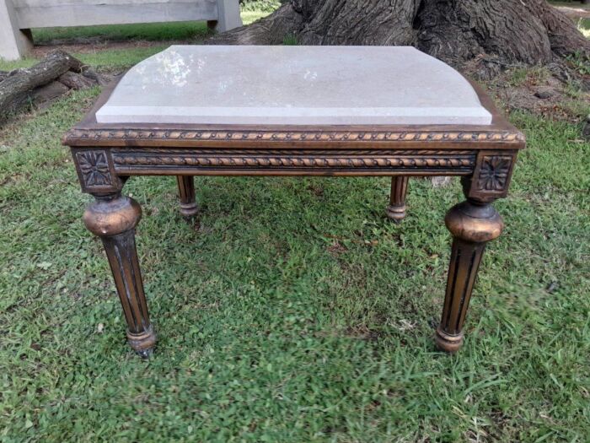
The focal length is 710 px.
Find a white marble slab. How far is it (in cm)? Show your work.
Position in the image: (295, 89)
Opposite edges: (120, 86), (474, 93)
Size in pixels = sqrt((474 - 120)^2 + (93 - 86)^2) = 354 px
Real size: about 54.1 cm
Depth = focal length * real size / size in pixels = 710 * 54.1 / 354 = 108.5 cm
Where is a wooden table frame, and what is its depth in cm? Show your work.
Position in the image: (292, 159)
Opposite edges: (80, 183), (508, 183)
Size in pixels = 508 - 80 = 428 px
Real size: about 61.8 cm
Depth = focal length * real size / size in pixels = 710 * 61.8 / 428 = 102.5 cm
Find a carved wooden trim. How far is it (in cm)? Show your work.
Position in the image: (293, 135)
Opposite edges: (64, 138), (522, 135)
Size in pixels = sqrt((522 - 64)^2 + (138 - 135)^2) = 458 px
Real size: about 64.3 cm
Depth = focal length * real size / size in pixels = 710 * 64.3 / 458 = 99.7 cm
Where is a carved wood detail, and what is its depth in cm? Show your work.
Position in the image: (294, 159)
Opposite edges: (115, 159), (474, 159)
Size in pixels = 474 - 115 = 359 px
Real size: about 51.8 cm
Depth = focal length * real size / size in pixels = 710 * 51.8 / 359 = 102.4 cm
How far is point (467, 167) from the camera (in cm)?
102.5
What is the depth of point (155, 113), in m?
1.01
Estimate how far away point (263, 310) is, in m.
1.35
